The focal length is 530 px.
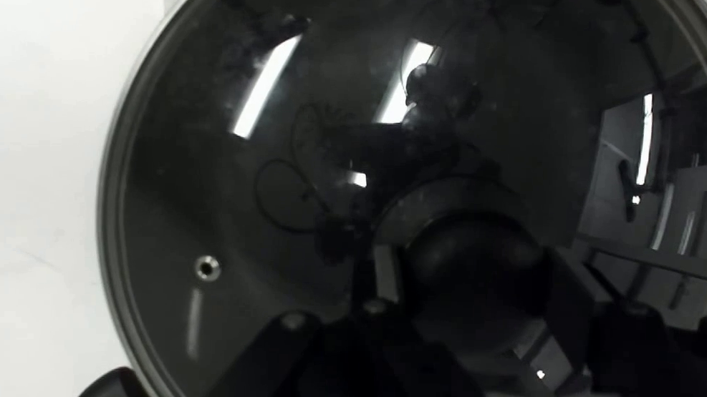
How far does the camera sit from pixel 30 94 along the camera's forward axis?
29.2cm

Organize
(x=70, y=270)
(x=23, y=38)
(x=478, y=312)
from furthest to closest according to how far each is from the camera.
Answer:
1. (x=70, y=270)
2. (x=23, y=38)
3. (x=478, y=312)

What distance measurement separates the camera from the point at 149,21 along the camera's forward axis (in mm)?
287

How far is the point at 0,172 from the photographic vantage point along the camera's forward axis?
30.0 cm

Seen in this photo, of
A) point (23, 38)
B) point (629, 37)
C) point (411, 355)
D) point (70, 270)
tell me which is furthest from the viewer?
point (70, 270)

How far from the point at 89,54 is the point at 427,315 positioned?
0.787ft

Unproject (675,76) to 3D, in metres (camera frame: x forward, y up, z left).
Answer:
(0.203, 0.048, -0.126)

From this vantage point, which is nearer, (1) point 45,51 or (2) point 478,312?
(2) point 478,312

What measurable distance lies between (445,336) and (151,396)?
124 millimetres

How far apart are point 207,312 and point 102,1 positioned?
7.02 inches

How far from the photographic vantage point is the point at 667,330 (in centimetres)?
11.3

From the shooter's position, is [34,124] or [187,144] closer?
[187,144]

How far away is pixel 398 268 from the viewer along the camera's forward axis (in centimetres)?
15.0

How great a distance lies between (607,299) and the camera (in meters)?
0.129

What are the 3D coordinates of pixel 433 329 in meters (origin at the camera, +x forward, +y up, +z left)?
(0.153, -0.039, -0.024)

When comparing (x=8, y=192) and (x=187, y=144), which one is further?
(x=8, y=192)

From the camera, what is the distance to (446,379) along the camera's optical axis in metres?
0.092

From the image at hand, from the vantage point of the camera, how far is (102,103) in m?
0.294

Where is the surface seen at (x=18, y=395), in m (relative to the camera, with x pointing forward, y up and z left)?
(0.328, -0.122, 0.207)

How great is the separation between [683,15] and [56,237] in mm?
326

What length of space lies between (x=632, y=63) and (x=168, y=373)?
22.2cm

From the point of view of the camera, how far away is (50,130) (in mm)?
296

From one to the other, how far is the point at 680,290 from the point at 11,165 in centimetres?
34.1
